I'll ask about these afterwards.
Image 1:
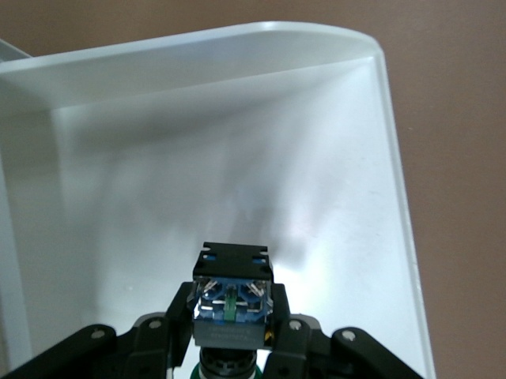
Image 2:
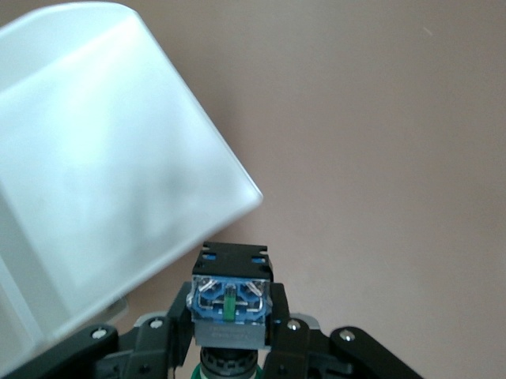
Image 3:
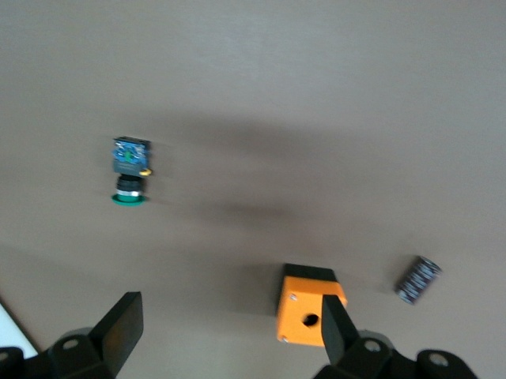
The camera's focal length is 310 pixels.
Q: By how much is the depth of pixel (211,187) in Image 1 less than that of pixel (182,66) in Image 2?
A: 19 cm
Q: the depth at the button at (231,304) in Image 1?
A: 13 cm
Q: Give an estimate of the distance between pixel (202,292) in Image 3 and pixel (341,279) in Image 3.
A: 20 cm
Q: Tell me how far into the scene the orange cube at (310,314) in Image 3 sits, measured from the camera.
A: 39 cm
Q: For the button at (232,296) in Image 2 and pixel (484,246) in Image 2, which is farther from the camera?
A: pixel (484,246) in Image 2
